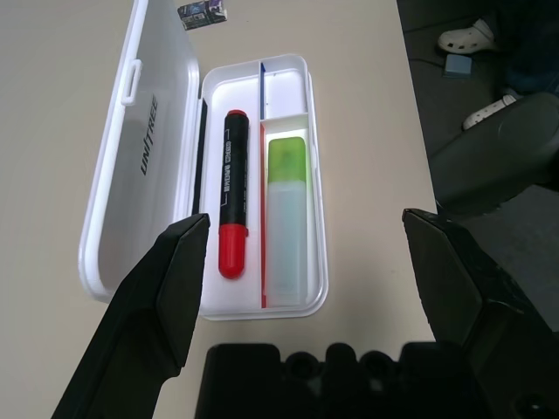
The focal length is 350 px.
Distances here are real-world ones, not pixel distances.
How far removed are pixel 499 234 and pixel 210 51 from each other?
86.6 centimetres

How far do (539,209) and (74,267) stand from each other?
1.038m

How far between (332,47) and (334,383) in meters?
0.289

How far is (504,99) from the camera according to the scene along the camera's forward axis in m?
0.962

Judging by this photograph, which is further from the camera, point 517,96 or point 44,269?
point 517,96

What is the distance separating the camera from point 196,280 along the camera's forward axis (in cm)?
11.0

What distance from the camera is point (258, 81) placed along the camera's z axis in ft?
0.912

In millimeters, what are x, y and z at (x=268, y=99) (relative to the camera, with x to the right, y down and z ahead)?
(-8, -89, 279)

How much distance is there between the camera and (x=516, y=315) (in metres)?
0.072

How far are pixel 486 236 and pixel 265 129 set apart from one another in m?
0.831

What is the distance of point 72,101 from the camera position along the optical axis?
30.7cm

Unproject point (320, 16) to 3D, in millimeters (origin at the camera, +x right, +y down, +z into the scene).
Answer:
(38, -175, 312)

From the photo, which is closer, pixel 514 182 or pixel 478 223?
pixel 514 182

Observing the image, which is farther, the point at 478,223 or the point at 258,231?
the point at 478,223

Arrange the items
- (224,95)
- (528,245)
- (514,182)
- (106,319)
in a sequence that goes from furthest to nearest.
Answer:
(528,245)
(514,182)
(224,95)
(106,319)

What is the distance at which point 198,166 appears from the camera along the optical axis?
0.828ft

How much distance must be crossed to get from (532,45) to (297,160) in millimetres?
973

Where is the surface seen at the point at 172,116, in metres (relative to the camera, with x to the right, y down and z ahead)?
(-0.070, -0.061, 0.228)

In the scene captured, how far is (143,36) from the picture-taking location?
18.5 centimetres

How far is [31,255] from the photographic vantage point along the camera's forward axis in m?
0.248

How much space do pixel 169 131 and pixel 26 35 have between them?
0.265m

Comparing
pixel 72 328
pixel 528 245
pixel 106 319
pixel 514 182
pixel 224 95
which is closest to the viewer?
pixel 106 319

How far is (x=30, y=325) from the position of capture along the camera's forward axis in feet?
0.741
